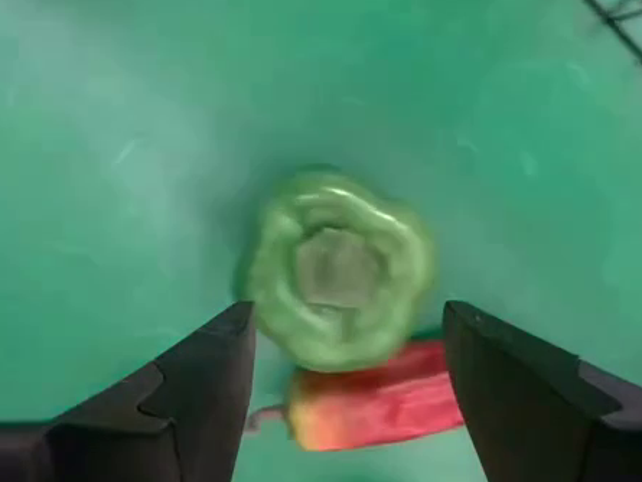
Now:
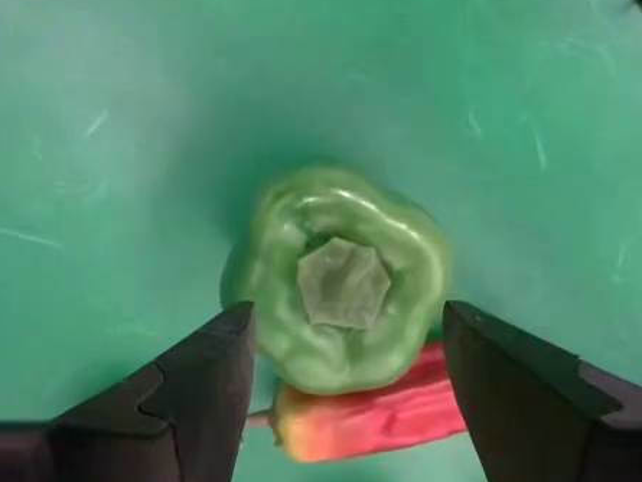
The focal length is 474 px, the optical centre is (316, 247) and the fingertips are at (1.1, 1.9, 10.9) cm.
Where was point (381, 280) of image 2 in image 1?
[370, 263]
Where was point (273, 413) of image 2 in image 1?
[285, 405]
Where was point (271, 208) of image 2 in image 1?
[272, 204]
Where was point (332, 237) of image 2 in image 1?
[325, 227]
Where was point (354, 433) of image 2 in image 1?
[361, 423]
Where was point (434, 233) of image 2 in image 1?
[421, 225]
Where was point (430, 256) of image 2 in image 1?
[414, 242]
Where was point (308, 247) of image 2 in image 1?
[303, 236]
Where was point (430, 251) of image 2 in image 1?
[414, 239]
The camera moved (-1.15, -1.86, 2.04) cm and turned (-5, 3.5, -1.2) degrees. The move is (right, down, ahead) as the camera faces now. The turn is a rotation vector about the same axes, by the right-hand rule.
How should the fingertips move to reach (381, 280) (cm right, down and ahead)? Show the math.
Same point in image 1: (370, 263)
Lens distortion: small
Corrected for the turn = (370, 263) rotated by (5, -3.5, 1.2) degrees = (341, 222)
Disparity in y = 222 − 280 = -58 px
Pixels from centre = 222 − 247 = -25 px
Depth = (focal length × move down − pixels from centre × move ahead) ÷ disparity = (474 × (-1.86) − (-25) × 2.04) ÷ (-58) = (-881.64 − (-51)) ÷ (-58) = -830.64 ÷ (-58) = 14.3 cm
Right of the camera = (x − centre x) × depth ÷ focal length = (381 − 316) × 14.3 ÷ 474 = 2.0 cm
Down from the camera = (y − centre y) × depth ÷ focal length = (280 − 247) × 14.3 ÷ 474 = 1.0 cm
From the fingertips = (right, down, depth) − fingertips = (2.0, 1.0, 14.3) − (1.1, 1.9, 10.9) = (0.9, -0.9, 3.4) cm
Between the fingers? no
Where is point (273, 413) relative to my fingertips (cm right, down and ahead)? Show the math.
Same point in image 1: (285, 405)
Lens distortion: small
Corrected for the turn = (285, 405) rotated by (5, -3.5, 1.2) degrees = (254, 360)
Disparity in y = 360 − 413 = -53 px
Pixels from centre = 360 − 247 = 113 px
Depth = (focal length × move down − pixels from centre × move ahead) ÷ disparity = (474 × (-1.86) − 113 × 2.04) ÷ (-53) = (-881.64 − 230.52) ÷ (-53) = -1112.16 ÷ (-53) = 21.0 cm
Right of the camera = (x − centre x) × depth ÷ focal length = (273 − 316) × 21.0 ÷ 474 = -1.9 cm
Down from the camera = (y − centre y) × depth ÷ focal length = (413 − 247) × 21.0 ÷ 474 = 7.4 cm
From the fingertips = (right, down, depth) − fingertips = (-1.9, 7.4, 21.0) − (1.1, 1.9, 10.9) = (-3.0, 5.5, 10.1) cm
Between the fingers? no
